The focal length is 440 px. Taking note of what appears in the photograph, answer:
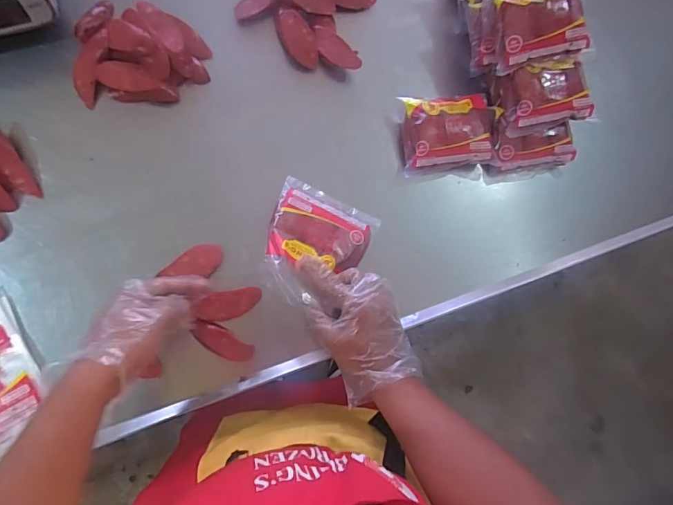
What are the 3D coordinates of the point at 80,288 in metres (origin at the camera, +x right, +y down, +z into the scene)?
(-0.341, 0.049, 0.586)

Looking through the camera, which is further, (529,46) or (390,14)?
(390,14)

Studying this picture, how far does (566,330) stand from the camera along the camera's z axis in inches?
61.24

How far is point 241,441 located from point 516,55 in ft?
2.10

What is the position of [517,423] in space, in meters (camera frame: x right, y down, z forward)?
(0.595, 0.563, 1.434)

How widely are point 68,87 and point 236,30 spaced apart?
0.25 meters

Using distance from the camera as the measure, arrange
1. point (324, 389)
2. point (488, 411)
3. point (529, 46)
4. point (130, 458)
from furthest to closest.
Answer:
point (488, 411)
point (130, 458)
point (324, 389)
point (529, 46)

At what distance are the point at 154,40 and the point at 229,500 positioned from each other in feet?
1.88

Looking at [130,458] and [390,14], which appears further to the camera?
[130,458]

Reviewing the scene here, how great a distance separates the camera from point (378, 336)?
1.832 feet

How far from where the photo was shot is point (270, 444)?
0.52 m

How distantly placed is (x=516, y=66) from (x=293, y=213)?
38.7 cm

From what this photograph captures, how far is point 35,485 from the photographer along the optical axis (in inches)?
14.93

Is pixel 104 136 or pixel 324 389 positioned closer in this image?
pixel 104 136

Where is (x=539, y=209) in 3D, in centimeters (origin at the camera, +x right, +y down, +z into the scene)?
(38.3, -8.2, 82.5)

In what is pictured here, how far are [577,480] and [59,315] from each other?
5.117 feet

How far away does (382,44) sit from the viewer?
2.307ft

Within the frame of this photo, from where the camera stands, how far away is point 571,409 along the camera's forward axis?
1473mm

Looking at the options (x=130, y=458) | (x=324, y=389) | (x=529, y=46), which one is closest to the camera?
(x=529, y=46)

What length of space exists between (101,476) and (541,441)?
1.33 meters

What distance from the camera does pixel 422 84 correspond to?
2.313 feet

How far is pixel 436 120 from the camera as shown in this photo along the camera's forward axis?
0.65 meters

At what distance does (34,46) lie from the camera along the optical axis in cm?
60.8
